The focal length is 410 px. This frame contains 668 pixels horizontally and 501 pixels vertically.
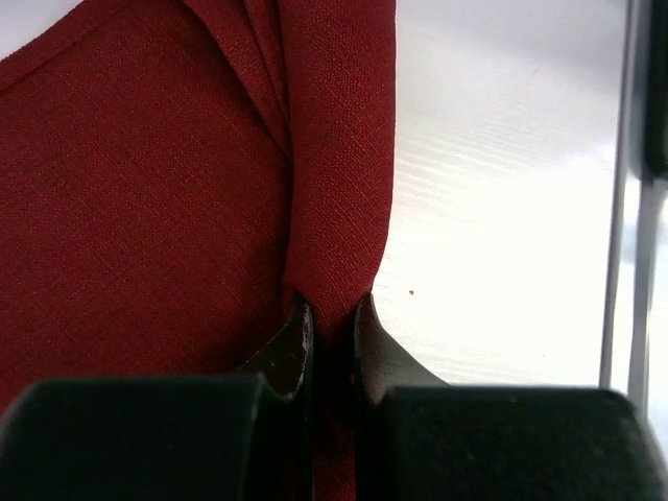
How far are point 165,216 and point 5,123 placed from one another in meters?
0.066

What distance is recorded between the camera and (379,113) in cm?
15.3

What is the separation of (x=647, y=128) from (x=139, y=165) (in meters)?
0.242

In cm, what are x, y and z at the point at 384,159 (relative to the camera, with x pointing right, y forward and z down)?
(1.7, 15.3, -3.5)

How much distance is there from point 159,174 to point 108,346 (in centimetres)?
6.6

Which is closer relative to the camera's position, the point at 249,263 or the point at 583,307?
the point at 249,263

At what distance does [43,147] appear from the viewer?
151 millimetres

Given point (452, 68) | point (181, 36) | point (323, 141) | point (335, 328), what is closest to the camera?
point (335, 328)

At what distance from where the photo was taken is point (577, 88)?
8.08 inches

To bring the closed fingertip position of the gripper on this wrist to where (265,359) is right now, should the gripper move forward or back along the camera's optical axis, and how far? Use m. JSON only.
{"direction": "back", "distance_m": 0.058}

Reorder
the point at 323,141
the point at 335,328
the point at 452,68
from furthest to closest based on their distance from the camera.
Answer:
the point at 452,68 > the point at 323,141 > the point at 335,328

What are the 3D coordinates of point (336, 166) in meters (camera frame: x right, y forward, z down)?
(-0.001, 0.145, -0.030)

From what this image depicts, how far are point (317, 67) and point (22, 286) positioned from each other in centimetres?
13.1

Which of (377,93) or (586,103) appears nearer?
(377,93)

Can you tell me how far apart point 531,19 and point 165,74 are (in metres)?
0.180

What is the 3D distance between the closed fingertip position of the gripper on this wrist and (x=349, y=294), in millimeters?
13

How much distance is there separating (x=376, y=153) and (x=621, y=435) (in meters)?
0.128

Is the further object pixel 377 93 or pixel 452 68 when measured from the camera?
pixel 452 68

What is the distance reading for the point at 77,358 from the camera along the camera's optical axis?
14.2 centimetres

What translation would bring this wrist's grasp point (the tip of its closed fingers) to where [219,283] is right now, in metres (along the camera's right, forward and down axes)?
(-0.044, 0.006, -0.007)

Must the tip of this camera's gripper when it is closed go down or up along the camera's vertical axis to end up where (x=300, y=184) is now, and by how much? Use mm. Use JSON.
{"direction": "up", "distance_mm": 44}

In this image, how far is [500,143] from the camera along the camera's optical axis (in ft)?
0.626

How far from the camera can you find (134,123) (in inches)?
6.24

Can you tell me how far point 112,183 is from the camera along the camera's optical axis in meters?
0.153

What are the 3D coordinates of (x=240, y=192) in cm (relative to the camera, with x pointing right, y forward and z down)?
(-3.9, 16.2, -2.4)

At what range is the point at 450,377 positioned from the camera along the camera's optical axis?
0.551 ft

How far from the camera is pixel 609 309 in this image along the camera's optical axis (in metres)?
0.187
